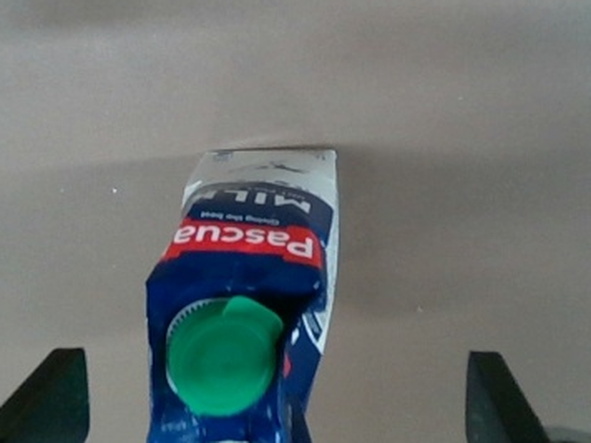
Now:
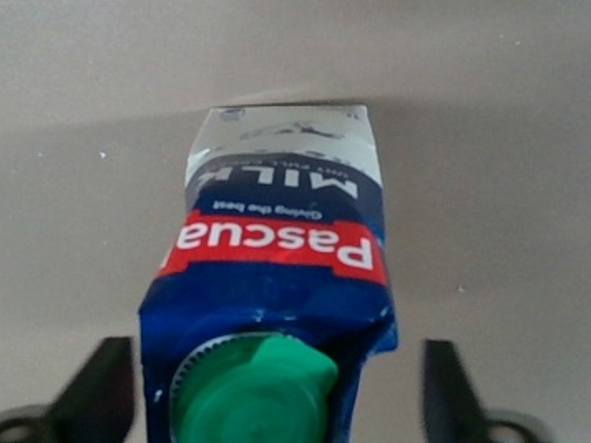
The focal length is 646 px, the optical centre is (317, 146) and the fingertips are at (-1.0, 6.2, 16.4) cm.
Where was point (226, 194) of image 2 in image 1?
[211, 208]
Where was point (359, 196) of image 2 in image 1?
[310, 212]
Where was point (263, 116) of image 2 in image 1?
[247, 157]
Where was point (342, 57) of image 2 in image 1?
[316, 110]
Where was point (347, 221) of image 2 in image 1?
[298, 226]
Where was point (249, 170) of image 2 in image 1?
[229, 192]
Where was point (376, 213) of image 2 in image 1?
[323, 224]
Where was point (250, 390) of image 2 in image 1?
[221, 334]
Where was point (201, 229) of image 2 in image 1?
[191, 230]
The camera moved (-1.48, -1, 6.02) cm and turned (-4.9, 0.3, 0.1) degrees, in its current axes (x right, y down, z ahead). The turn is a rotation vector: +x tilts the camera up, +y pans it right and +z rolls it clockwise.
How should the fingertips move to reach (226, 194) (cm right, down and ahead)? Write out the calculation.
In image 1: (211, 208)
Lens distortion: small
Without the rotation = (211, 208) rotated by (4.9, -0.3, -0.1) degrees = (208, 153)
Parallax in y = 153 − 194 = -41 px
Pixels from centre = 153 − 146 = 7 px
Depth = (focal length × move down − pixels from centre × move ahead) ÷ parallax = (646 × (-1) − 7 × 6.02) ÷ (-41) = (-646 − 42.14) ÷ (-41) = -688.14 ÷ (-41) = 16.8 cm
Right of the camera = (x − centre x) × depth ÷ focal length = (226 − 317) × 16.8 ÷ 646 = -2.4 cm
Down from the camera = (y − centre y) × depth ÷ focal length = (194 − 146) × 16.8 ÷ 646 = 1.2 cm
Offset = (right, down, depth) − fingertips = (-2.4, 1.2, 16.8) − (-1.0, 6.2, 16.4) = (-1.4, -5.0, 0.4) cm
Between the fingers? no
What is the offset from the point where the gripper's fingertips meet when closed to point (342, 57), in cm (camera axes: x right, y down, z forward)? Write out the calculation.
In image 1: (316, 110)
Lens distortion: small
Without the rotation = (316, 110) rotated by (4.9, -0.3, -0.1) degrees = (312, 54)
Parallax in x = 312 − 342 = -30 px
Pixels from centre = 312 − 317 = -5 px
Depth = (focal length × move right − pixels from centre × move ahead) ÷ parallax = (646 × (-1.48) − (-5) × 6.02) ÷ (-30) = (-956.08 − (-30.1)) ÷ (-30) = -925.98 ÷ (-30) = 30.9 cm
Right of the camera = (x − centre x) × depth ÷ focal length = (342 − 317) × 30.9 ÷ 646 = 1.2 cm
Down from the camera = (y − centre y) × depth ÷ focal length = (57 − 146) × 30.9 ÷ 646 = -4.3 cm
Offset = (right, down, depth) − fingertips = (1.2, -4.3, 30.9) − (-1.0, 6.2, 16.4) = (2.2, -10.5, 14.5) cm
Between the fingers? no
